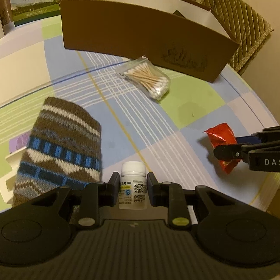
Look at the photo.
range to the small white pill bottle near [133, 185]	14 cm
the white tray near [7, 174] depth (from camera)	13 cm
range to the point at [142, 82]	25 cm
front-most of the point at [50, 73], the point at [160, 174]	The point at [160, 174]
